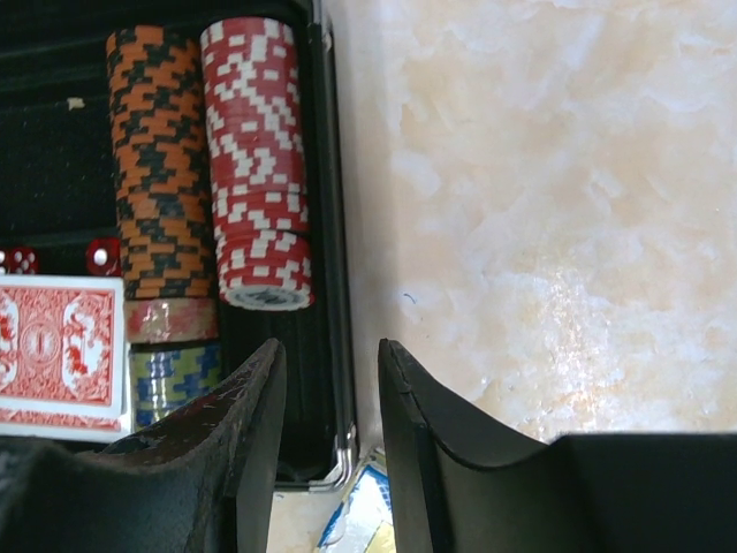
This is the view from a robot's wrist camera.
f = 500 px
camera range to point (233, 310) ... 8.9 inches
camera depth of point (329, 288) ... 8.1 inches
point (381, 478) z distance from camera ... 8.4 inches
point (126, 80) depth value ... 7.7 inches
